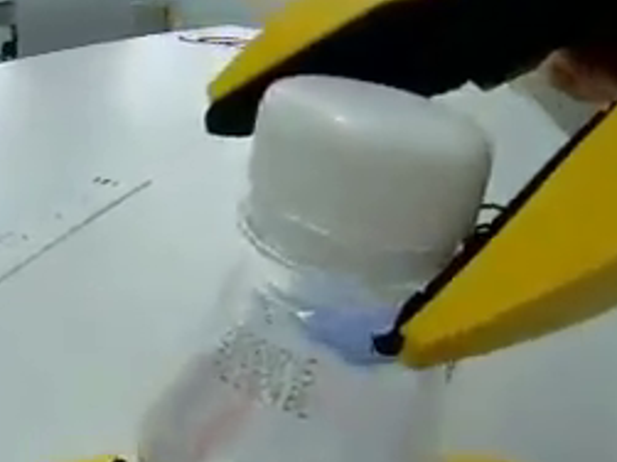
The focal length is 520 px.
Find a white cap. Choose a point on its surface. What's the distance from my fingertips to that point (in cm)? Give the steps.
Where the fingertips would meet: at (260, 433), depth ≈ 12.4 cm
White cap: at (367, 175), depth ≈ 5.7 cm
Ahead = object depth - fingertip depth = 5.7 - 12.4 = -6.7 cm
Right of the fingertips ≈ 1.3 cm
Down from the fingertips ≈ -5.7 cm
Straight-line distance = √(ahead² + right² + down²) = √((-6.7)² + 1.3² + (-5.7)²) = 8.9 cm
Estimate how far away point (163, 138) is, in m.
0.593
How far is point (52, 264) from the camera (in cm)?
33.3
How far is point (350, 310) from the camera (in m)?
0.065
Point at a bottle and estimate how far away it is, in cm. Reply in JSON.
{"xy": [291, 436], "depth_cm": 6.9}
